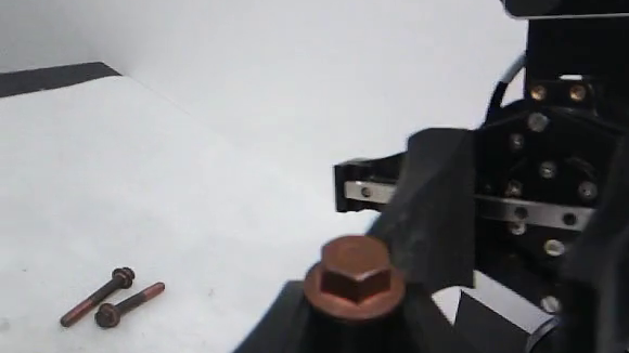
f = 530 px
### How do the copper-coloured bolt @ [355, 284] and the copper bolt @ [124, 275] compare, which is closer to the camera?
copper-coloured bolt

### How broad is the copper-coloured bolt @ [355, 284] in centimeters?
1.9

### How far from the copper-coloured bolt @ [355, 284] is the copper bolt @ [124, 275] in centimeters?
41.6

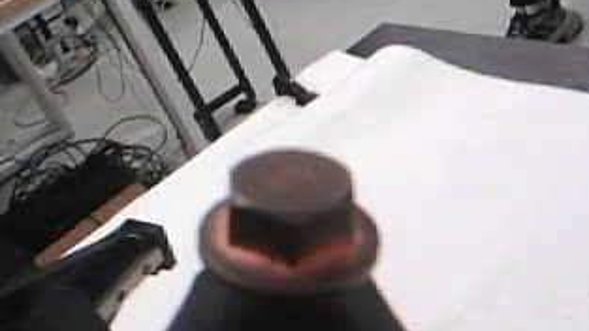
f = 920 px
### How broad is the rust-brown hex-head bolt @ [292, 232] in centimeters?
1.9

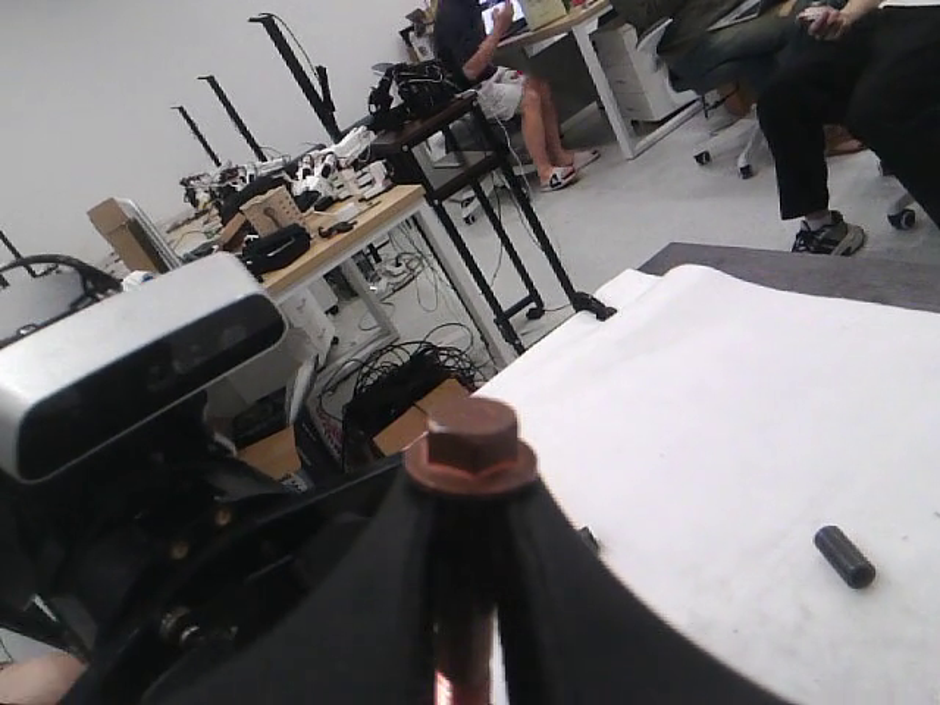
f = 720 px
### How broad is the copper bolt @ [472, 451] in centimeters?
1.9

